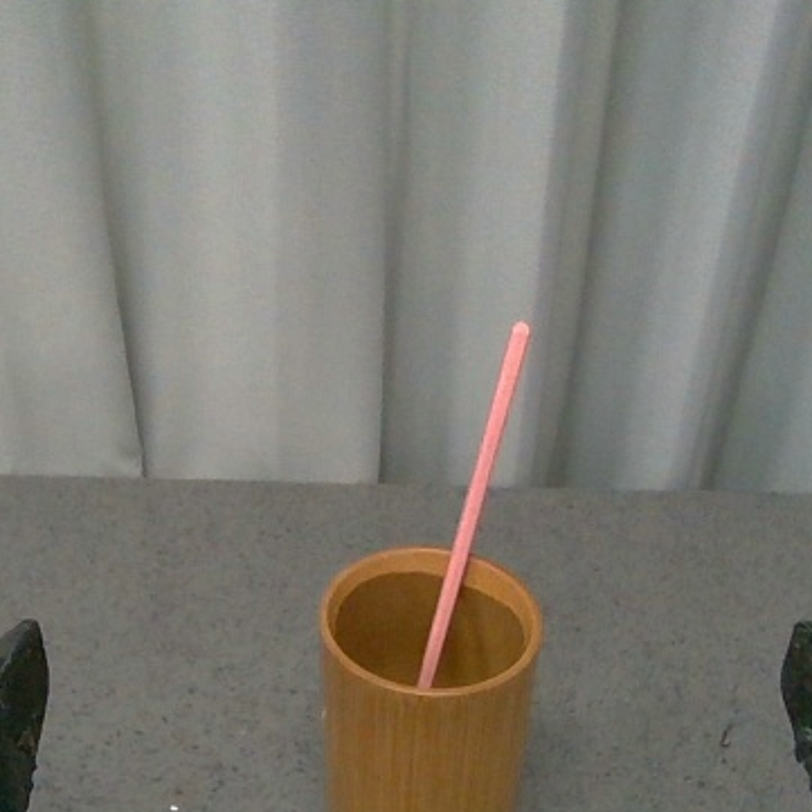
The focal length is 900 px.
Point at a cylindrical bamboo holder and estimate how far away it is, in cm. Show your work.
Location: (428, 772)
Opposite edges: (327, 731), (525, 731)
Apparent span = 525 - 327 = 198 px
Real span ≈ 7.4 cm
Depth = focal length * real span / apparent span = 900 * 7.4 / 198 = 33.6 cm
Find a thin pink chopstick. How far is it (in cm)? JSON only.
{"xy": [475, 500], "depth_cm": 35.5}
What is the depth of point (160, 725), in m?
0.453
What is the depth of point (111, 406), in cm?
62.3
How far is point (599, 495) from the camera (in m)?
0.636
